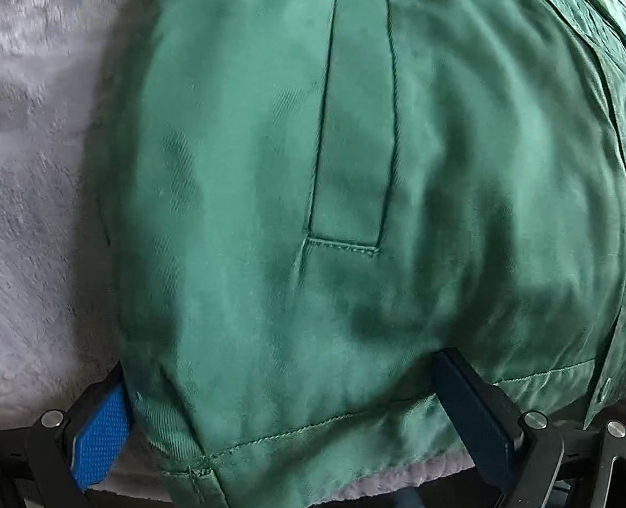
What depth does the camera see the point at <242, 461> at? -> Roughly 8.9 centimetres from the viewpoint.
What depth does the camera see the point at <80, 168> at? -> Roughly 8.9 centimetres from the viewpoint.
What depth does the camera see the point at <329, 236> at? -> Roughly 10.1 centimetres from the viewpoint.
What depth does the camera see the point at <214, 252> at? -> Roughly 8.2 centimetres from the viewpoint.
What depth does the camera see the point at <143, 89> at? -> Roughly 7.5 centimetres from the viewpoint.
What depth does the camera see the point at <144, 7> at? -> Roughly 9.3 centimetres from the viewpoint.
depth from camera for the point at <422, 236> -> Maybe 10.8 centimetres.
